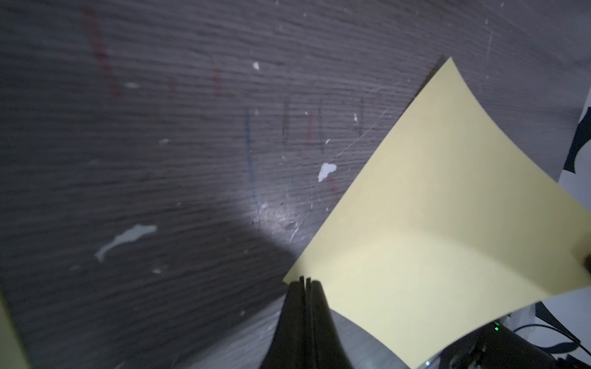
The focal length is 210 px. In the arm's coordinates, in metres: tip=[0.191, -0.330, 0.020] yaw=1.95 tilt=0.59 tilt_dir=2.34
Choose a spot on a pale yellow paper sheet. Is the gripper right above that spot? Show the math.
Pale yellow paper sheet: pixel (436, 205)
Spot straight below the gripper: (290, 287)
Offset right in the image ≈ 0.090 m
Offset up in the image ≈ 0.026 m
Image right, in the arm's axes = (cos(yaw), sin(yaw)) = (cos(1.95), sin(1.95)) = (-0.370, 0.929)
Image up, in the arm's axes = (-sin(yaw), cos(yaw)) = (-0.929, -0.370)
Move = offset right · image right + offset up · image up = 0.090 · (-0.370, 0.929) + 0.026 · (-0.929, -0.370) = (-0.057, 0.074) m
Goal = tip + move = (0.191, -0.330) + (-0.057, 0.074) = (0.134, -0.256) m
Length of the move = √((-0.057)² + 0.074²) = 0.093 m
Lined up (within 0.02 m)? 0.093 ≥ 0.02, so no
